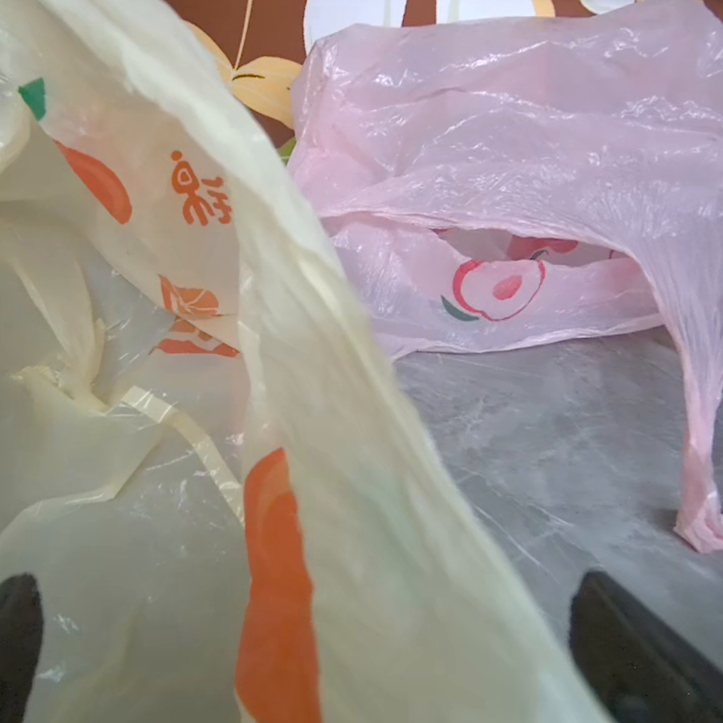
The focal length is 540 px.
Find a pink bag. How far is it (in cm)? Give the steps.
Position in the image: (512, 152)
Edges: (503, 349), (714, 17)
Span in the image = √((714 - 503)² + (349 - 17)²) = 393 px
Real span ≈ 23.4 cm
Distance from the camera = focal length × real span / span in the image = 540 × 23.4 / 393 = 32.2 cm
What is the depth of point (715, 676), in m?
0.070
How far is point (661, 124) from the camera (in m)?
0.337
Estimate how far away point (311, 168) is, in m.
0.363
